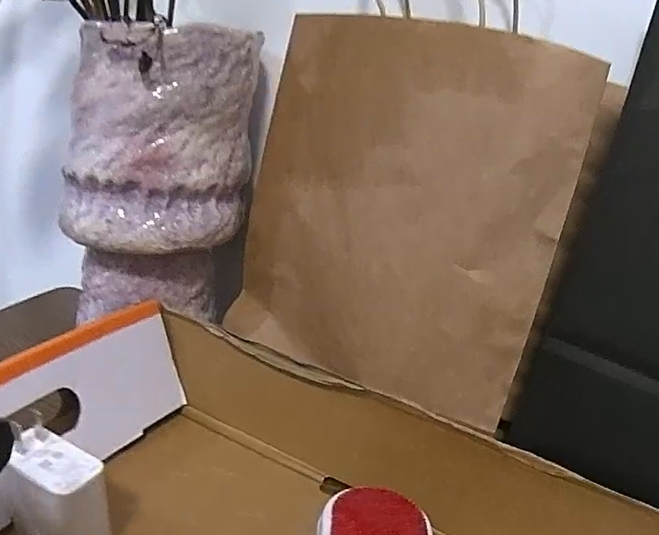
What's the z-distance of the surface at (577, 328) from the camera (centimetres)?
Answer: approximately 26.2 cm
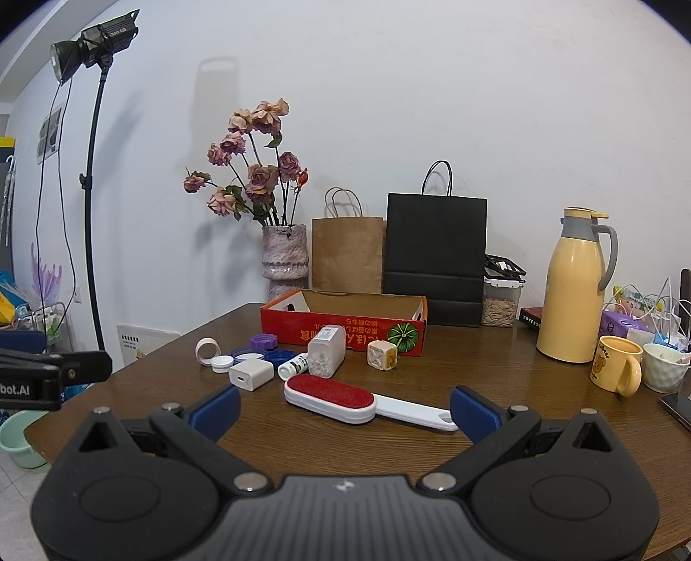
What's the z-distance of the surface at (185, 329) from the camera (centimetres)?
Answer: approximately 111.8 cm
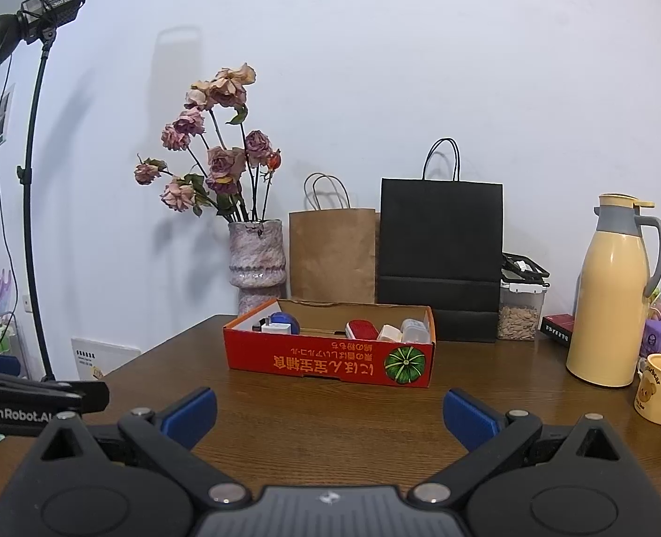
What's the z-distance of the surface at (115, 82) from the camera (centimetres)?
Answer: approximately 91.2 cm
